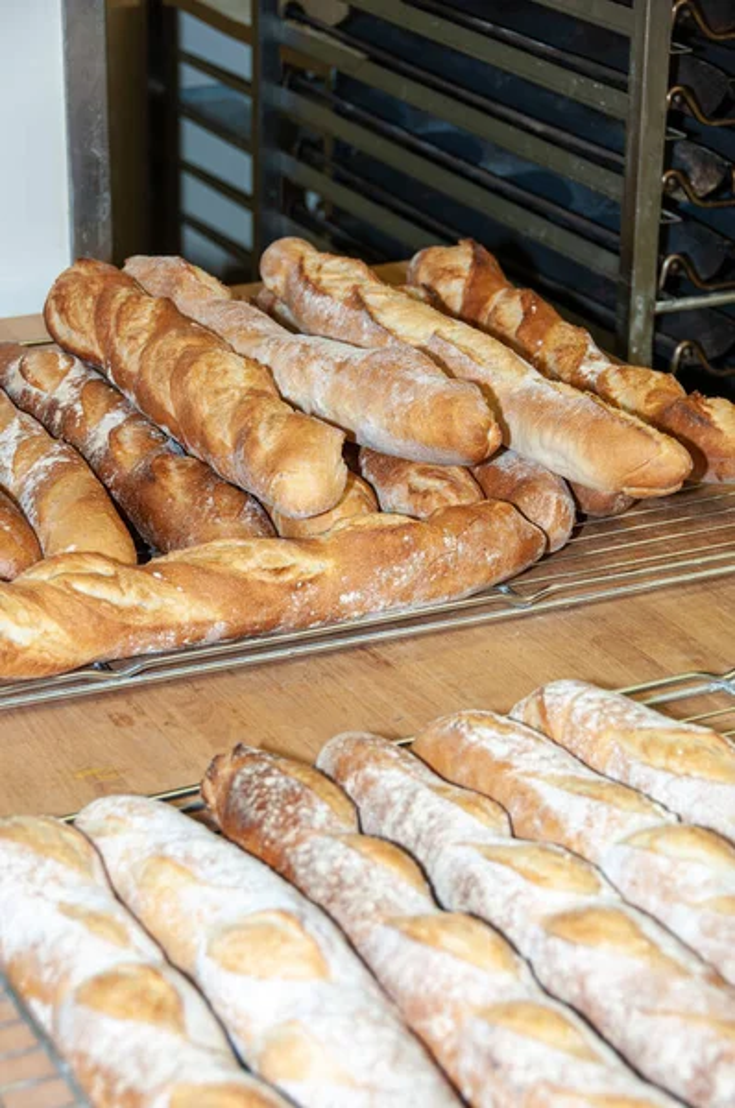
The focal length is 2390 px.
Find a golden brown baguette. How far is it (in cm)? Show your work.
Position in the image: (486, 364)
Edge pixels: (265, 253), (678, 486)
Apparent size = √((678 − 265)² + (486 − 253)²) = 474 px
True size ≈ 41.0 cm
Depth = focal length × true size / apparent size = 2390 × 41.0 / 474 = 206.7 cm
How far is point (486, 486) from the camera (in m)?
2.06
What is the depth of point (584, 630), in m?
1.93
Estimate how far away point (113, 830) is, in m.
1.57
